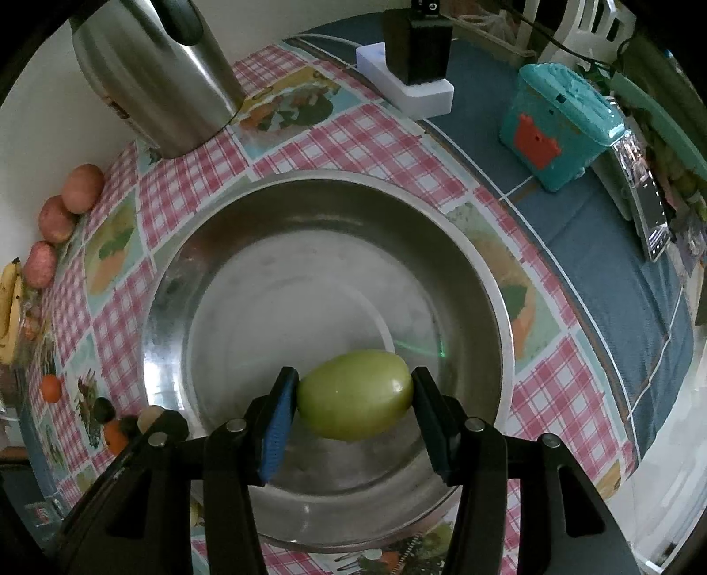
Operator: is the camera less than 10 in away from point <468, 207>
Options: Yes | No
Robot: Yes
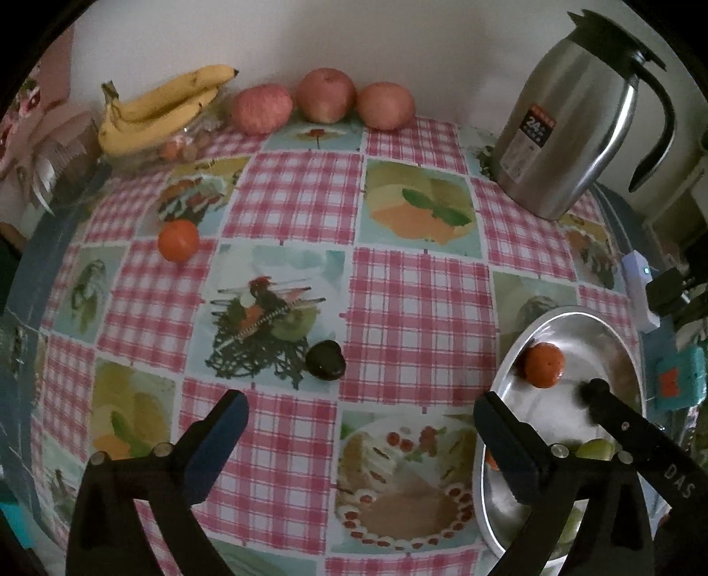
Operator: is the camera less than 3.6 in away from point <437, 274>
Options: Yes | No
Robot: No
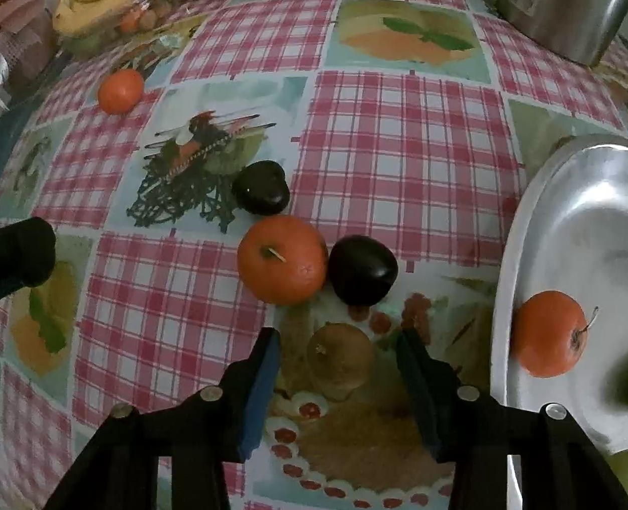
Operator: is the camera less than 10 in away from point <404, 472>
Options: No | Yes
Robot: Yes
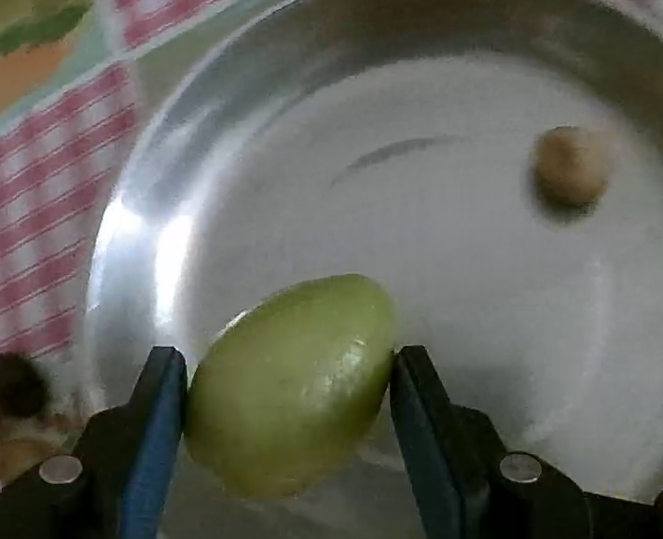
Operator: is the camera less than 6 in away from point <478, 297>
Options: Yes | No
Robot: No
